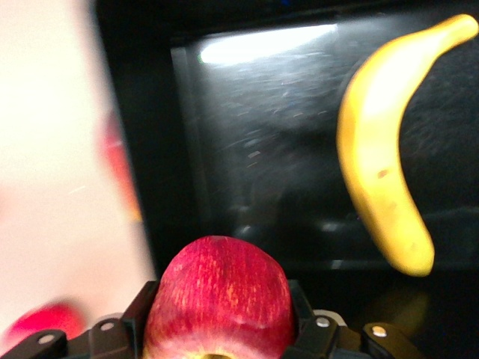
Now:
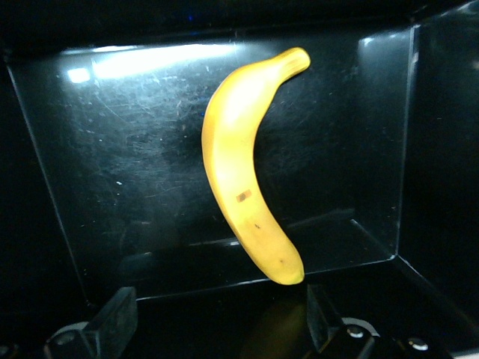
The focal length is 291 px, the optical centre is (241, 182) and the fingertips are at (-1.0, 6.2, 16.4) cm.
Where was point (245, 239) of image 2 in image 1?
[378, 216]
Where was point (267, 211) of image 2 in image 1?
[406, 192]
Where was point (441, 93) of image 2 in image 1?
out of view
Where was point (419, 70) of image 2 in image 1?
out of view
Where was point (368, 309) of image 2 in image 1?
out of view
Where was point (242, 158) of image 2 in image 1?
[387, 134]
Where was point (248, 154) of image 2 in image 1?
[394, 130]
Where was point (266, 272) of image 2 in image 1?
[392, 253]
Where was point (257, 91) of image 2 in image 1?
[412, 64]
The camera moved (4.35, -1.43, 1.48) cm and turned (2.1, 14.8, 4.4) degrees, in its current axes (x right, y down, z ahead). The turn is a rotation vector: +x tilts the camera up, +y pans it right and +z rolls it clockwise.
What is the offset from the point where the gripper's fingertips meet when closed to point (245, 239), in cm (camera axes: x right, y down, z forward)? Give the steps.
Same point in image 1: (378, 216)
Lens distortion: small
With the camera's turn undone = (378, 216) rotated by (-2.1, -14.8, -4.4) degrees = (297, 217)
Parallax in x = 297 - 245 = 52 px
Pixels from centre = 297 - 241 = 56 px
Depth = (focal length * move right - pixels from centre * move ahead) / parallax = (291 * 4.35 - 56 * 1.48) / 52 = (1265.85 - 82.88) / 52 = 1182.97 / 52 = 22.7 cm
Right of the camera = (x - centre x) * depth / focal length = (245 - 241) * 22.7 / 291 = 0.3 cm
Down from the camera = (y - centre y) * depth / focal length = (239 - 182) * 22.7 / 291 = 4.4 cm
Offset = (right, down, depth) - fingertips = (0.3, 4.4, 22.7) - (-1.0, 6.2, 16.4) = (1.3, -1.8, 6.3) cm
If I closed now, would that point be between the fingertips? no
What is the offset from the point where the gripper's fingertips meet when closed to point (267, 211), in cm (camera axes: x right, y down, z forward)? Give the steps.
Same point in image 1: (406, 192)
Lens distortion: small
With the camera's turn undone = (406, 192) rotated by (-2.1, -14.8, -4.4) degrees = (318, 192)
Parallax in x = 318 - 267 = 51 px
Pixels from centre = 318 - 241 = 77 px
Depth = (focal length * move right - pixels from centre * move ahead) / parallax = (291 * 4.35 - 77 * 1.48) / 51 = (1265.85 - 113.96) / 51 = 1151.89 / 51 = 22.6 cm
Right of the camera = (x - centre x) * depth / focal length = (267 - 241) * 22.6 / 291 = 2.0 cm
Down from the camera = (y - centre y) * depth / focal length = (211 - 182) * 22.6 / 291 = 2.3 cm
Offset = (right, down, depth) - fingertips = (2.0, 2.3, 22.6) - (-1.0, 6.2, 16.4) = (3.0, -3.9, 6.2) cm
If I closed now, would that point be between the fingertips? no
